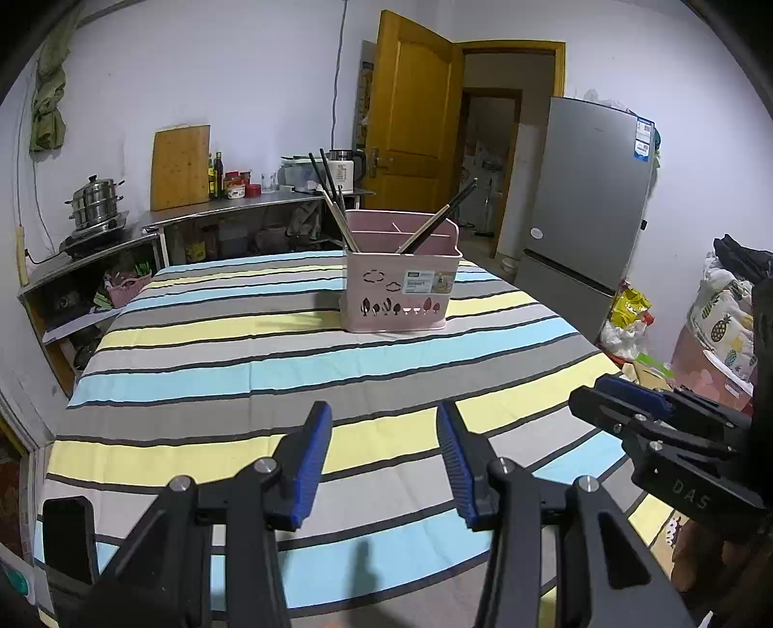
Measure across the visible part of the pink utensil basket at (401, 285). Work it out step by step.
True size ≈ 14.0 cm
Edges: (346, 271), (456, 273)
Size in the image = √((456 − 346)² + (273 − 271)²) = 110 px
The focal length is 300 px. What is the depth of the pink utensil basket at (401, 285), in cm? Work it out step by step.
Depth = focal length × true size / size in the image = 300 × 14.0 / 110 = 38.2 cm
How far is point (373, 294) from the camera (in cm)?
36.9
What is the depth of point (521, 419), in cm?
27.5
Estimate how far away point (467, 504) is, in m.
0.070
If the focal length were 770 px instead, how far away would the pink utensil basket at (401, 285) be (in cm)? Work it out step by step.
Depth = focal length × true size / size in the image = 770 × 14.0 / 110 = 98.0 cm
